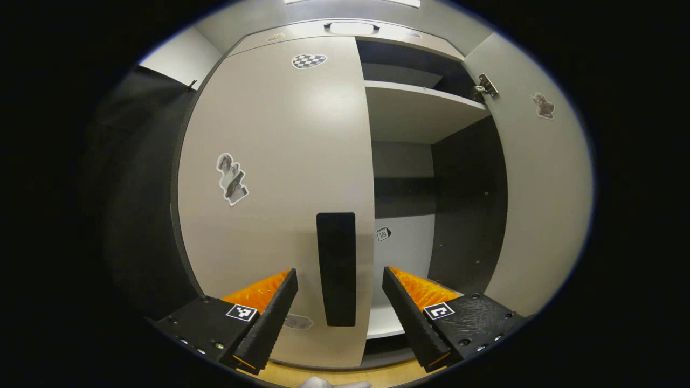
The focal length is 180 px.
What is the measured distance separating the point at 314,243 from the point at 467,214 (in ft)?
1.09

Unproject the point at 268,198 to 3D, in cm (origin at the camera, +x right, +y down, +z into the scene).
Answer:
(-7.6, 0.2, 16.5)

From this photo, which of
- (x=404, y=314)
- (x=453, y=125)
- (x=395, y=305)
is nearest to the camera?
(x=404, y=314)

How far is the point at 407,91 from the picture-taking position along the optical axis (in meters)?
0.19

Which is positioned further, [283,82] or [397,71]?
[397,71]

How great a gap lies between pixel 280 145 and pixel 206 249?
0.17 meters

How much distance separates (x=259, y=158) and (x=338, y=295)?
6.84 inches

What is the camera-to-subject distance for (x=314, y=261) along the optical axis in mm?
168

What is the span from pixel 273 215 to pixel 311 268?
0.07 m

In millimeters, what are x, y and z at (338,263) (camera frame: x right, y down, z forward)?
(-3, 64, 135)

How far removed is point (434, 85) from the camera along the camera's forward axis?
32.2 cm

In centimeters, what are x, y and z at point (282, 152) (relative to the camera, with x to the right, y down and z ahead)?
(-6.2, -5.2, 16.6)

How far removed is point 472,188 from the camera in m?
0.28

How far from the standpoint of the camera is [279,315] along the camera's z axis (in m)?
0.08

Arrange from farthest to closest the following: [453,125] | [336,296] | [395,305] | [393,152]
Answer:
1. [393,152]
2. [453,125]
3. [336,296]
4. [395,305]

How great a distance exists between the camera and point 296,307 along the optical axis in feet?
0.55

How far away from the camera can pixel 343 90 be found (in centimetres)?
17.0

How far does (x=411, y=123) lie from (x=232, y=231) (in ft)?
1.23

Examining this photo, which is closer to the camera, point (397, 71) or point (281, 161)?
point (281, 161)

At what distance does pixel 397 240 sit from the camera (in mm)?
460

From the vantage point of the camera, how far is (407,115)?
0.898 feet

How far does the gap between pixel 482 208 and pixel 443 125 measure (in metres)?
0.21
